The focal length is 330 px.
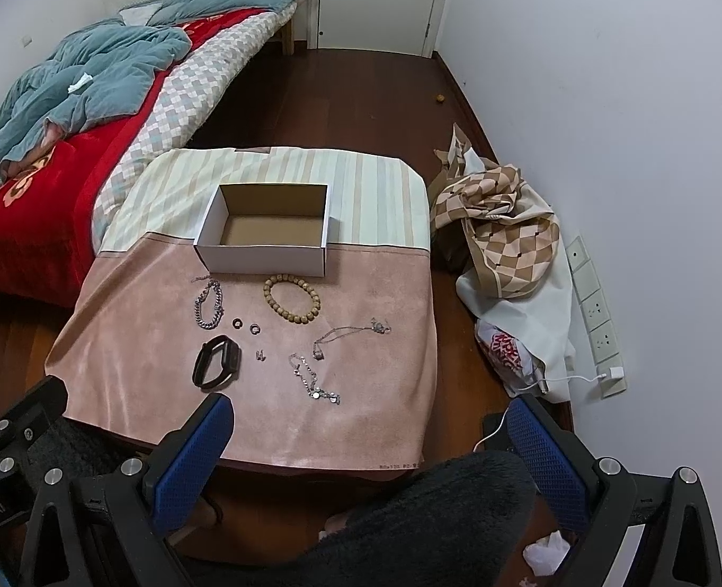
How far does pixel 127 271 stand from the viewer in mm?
429

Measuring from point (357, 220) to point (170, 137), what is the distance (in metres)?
0.537

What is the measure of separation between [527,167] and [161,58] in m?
1.299

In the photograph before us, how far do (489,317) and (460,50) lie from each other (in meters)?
1.696

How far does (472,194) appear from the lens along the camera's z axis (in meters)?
0.808

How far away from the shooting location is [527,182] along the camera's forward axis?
1.032 metres

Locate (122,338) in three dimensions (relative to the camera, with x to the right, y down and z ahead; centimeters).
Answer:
(-35.9, 6.4, 39.0)

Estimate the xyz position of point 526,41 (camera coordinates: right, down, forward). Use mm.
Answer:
(620, -974, 850)

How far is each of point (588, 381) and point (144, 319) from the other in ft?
3.252

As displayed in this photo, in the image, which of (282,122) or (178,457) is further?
(282,122)

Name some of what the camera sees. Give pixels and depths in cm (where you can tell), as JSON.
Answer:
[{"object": "wall power strip", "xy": [598, 313], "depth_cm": 68.0}, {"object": "black watch band", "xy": [217, 362]}, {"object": "small earring", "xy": [260, 354], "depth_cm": 40.4}, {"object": "wooden bead bracelet", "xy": [291, 297]}, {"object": "silver chain bracelet", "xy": [209, 305]}, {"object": "empty white cardboard box", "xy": [262, 260], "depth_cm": 43.0}]

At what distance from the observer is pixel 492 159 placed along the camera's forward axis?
4.202ft

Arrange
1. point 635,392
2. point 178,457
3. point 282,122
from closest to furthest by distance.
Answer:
point 178,457
point 635,392
point 282,122

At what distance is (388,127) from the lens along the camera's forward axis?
141.8cm

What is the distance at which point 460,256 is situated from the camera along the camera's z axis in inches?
37.68

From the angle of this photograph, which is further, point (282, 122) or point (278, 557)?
point (282, 122)

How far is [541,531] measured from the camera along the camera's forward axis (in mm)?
663

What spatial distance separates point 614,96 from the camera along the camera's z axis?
524mm
